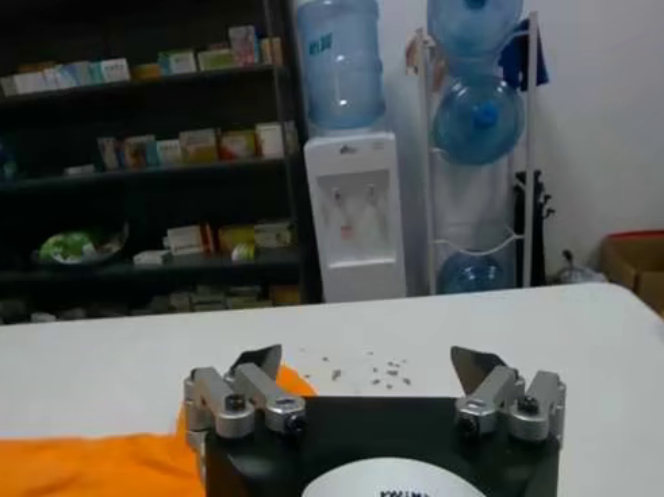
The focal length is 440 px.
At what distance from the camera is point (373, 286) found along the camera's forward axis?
1.585m

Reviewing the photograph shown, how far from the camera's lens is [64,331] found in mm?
595

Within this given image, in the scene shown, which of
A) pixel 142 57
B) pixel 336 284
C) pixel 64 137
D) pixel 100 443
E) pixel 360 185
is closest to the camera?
pixel 100 443

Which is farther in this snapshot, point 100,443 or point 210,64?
point 210,64

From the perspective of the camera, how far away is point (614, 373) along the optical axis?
0.375m

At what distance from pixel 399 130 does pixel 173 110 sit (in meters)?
0.918

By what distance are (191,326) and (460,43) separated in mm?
1132

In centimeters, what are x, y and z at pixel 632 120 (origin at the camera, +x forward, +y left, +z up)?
(163.5, -114.1, 48.5)

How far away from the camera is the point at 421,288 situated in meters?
1.980

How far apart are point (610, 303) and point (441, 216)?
4.541 feet

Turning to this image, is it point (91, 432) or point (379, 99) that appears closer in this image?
point (91, 432)

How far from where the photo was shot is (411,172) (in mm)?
1795

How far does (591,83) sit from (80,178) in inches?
76.28

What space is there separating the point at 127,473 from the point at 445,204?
164.6 centimetres

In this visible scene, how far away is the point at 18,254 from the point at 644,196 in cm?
262.3

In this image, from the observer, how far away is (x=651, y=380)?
1.181 feet

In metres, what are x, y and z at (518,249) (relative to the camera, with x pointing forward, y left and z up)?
(1.612, -0.690, -0.002)

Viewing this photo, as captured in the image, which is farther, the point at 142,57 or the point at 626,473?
the point at 142,57

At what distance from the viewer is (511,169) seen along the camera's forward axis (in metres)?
1.719

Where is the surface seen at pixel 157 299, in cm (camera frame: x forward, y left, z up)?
(199.3, 77.6, -22.6)

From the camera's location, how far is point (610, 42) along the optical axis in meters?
1.549

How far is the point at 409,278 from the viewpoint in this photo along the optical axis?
196.8 centimetres

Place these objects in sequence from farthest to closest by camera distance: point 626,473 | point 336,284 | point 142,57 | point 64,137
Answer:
1. point 64,137
2. point 142,57
3. point 336,284
4. point 626,473
